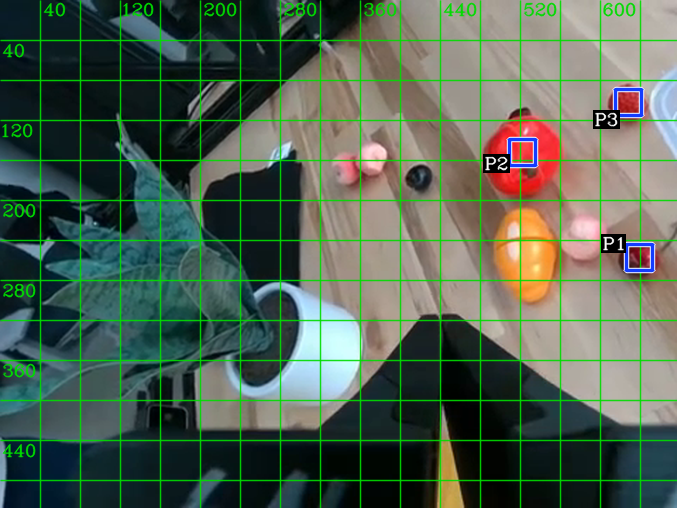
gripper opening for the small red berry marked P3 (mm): 29
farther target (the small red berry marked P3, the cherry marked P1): small red berry
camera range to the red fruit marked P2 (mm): 342
